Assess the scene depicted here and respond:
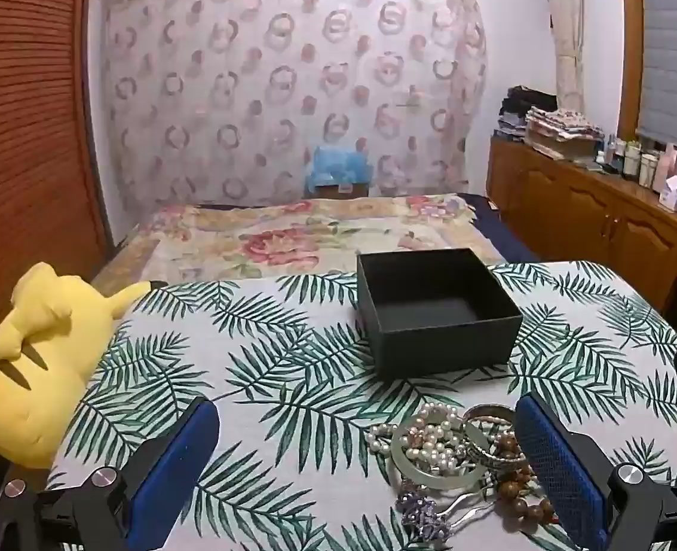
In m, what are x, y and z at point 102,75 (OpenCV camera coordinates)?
(-1.452, -1.223, 1.646)

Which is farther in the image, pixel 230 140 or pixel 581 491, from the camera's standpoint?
pixel 230 140

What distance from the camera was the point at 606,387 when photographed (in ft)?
0.89

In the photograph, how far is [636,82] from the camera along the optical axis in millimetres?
1254

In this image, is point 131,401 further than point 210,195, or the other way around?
point 210,195

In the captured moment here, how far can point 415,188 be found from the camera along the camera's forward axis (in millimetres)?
2227

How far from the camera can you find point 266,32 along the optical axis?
1718 millimetres

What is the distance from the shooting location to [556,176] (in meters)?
1.56

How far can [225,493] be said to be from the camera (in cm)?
21.5

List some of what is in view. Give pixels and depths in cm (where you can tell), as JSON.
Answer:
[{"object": "yellow plush toy", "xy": [30, 361]}, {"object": "purple hair clip", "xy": [425, 513], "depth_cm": 19.0}, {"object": "floral cover", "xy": [308, 235], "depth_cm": 128.6}, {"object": "pale green bangle", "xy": [428, 471]}]

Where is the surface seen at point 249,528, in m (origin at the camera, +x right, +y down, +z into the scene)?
(-0.061, 0.162, 0.193)

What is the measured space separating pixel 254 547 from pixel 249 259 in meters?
1.01

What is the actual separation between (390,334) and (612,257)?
1452 millimetres

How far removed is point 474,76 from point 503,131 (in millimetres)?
401

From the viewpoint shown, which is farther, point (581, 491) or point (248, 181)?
point (248, 181)

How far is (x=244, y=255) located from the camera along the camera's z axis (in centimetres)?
117.0

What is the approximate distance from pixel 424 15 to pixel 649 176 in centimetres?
150.6

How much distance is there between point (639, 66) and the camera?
1198 mm
